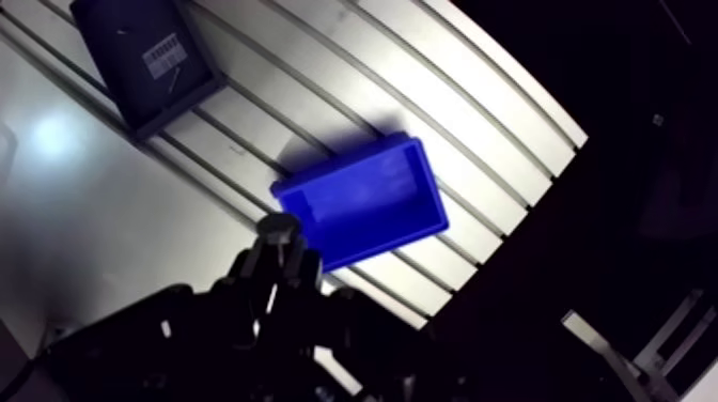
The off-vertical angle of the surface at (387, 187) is 89 deg.
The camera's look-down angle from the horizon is 72 deg.
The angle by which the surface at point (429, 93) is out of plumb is 90 deg.
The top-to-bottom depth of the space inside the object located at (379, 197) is 2.7 inches.
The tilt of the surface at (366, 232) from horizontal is 80 deg.
